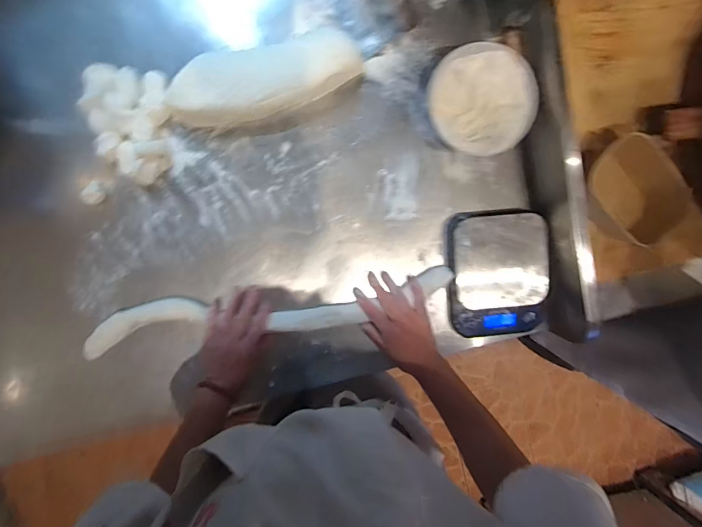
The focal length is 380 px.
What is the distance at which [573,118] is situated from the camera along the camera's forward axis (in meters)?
0.611

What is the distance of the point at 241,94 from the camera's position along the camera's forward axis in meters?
0.530

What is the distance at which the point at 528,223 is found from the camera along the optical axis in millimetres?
585

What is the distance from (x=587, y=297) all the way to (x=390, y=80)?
427 millimetres

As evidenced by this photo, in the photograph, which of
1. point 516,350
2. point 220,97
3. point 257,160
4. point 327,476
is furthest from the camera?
point 516,350

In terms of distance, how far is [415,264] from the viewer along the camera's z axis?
612 mm

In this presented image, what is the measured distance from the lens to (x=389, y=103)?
0.575m

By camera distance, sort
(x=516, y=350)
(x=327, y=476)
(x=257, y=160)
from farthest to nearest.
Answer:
1. (x=516, y=350)
2. (x=257, y=160)
3. (x=327, y=476)

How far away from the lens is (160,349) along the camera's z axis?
58.5 cm

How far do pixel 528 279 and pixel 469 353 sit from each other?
0.842 meters

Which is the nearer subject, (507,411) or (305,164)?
(305,164)

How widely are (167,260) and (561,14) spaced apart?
70.5 centimetres

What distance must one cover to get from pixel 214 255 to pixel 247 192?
0.358 feet

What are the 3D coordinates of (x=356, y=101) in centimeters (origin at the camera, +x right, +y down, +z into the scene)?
(0.9, -24.3, 56.9)

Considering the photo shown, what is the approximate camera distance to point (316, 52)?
1.808ft

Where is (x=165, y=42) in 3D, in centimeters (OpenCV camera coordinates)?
(-26.8, -31.9, 54.8)

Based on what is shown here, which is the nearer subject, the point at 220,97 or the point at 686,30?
the point at 220,97

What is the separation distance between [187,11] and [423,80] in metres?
0.358

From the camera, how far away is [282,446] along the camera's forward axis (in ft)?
1.135

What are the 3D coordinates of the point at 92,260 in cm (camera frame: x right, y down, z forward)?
(-38.5, -0.5, 56.7)

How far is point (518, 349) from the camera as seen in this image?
1.384 meters

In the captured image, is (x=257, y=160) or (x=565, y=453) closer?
(x=257, y=160)

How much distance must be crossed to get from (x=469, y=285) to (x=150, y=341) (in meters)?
0.497
